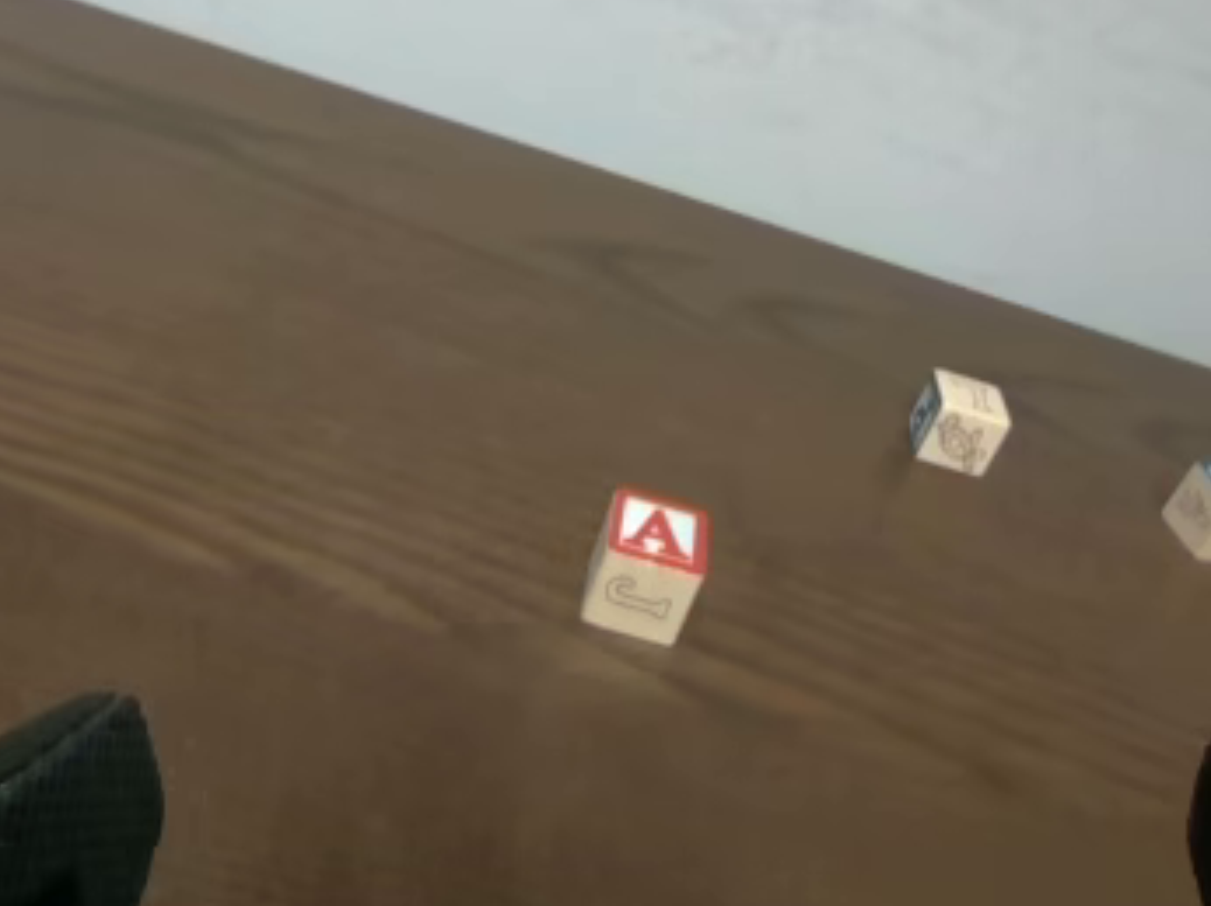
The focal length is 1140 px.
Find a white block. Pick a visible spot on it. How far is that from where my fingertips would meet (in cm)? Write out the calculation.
Where the fingertips would meet: at (657, 758), depth ≈ 9.5 cm
White block: at (957, 425), depth ≈ 45.8 cm
Forward = object depth − fingertip depth = 45.8 − 9.5 = 36.3 cm
Right of the fingertips ≈ 11.7 cm
Down from the fingertips ≈ -0.6 cm
Straight-line distance = √(forward² + right² + down²) = √(36.3² + 11.7² + (-0.6)²) = 38.1 cm
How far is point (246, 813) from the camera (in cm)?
25.7
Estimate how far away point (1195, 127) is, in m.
0.614
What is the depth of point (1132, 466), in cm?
52.3
